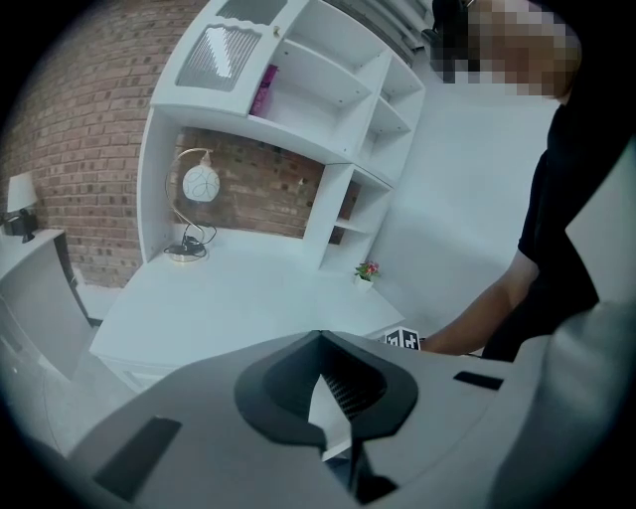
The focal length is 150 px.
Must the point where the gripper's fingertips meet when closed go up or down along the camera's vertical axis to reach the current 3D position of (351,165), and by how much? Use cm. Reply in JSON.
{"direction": "up", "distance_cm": 41.6}

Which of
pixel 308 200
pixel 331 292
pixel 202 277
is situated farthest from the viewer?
pixel 308 200

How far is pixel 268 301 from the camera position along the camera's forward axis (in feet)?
1.489

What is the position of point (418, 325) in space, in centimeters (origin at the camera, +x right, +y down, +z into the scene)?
(54.5, 38.1, 67.8)

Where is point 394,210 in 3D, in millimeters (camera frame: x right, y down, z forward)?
(477, -283, 863)

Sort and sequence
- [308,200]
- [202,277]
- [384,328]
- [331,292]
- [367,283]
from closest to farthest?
1. [202,277]
2. [384,328]
3. [331,292]
4. [367,283]
5. [308,200]

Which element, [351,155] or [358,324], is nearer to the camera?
[358,324]

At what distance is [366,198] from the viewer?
82.9 cm

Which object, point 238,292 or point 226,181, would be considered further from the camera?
point 226,181

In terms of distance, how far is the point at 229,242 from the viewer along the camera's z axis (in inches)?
26.85

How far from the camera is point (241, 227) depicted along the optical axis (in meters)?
0.765

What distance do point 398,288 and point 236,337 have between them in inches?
32.95

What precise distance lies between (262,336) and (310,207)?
752mm

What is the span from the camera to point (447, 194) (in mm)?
589

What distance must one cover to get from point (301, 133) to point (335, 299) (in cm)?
61.4

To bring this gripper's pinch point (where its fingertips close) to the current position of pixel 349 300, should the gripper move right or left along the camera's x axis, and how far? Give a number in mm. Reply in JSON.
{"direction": "right", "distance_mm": 120}

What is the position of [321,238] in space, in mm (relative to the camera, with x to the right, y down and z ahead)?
(16, -80, 693)

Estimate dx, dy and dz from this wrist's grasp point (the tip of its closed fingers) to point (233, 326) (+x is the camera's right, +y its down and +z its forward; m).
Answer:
(-0.223, 0.127, 0.218)

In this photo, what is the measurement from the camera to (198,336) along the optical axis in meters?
0.264

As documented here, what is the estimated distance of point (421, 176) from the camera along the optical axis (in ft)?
2.298

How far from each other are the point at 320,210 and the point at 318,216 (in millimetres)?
31

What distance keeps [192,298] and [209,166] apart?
0.453 metres

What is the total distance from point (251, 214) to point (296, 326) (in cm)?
63.1

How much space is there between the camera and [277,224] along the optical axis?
85.1 centimetres

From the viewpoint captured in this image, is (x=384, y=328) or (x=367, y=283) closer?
(x=384, y=328)

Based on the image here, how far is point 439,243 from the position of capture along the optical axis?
0.630m

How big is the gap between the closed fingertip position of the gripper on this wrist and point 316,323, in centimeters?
35.7
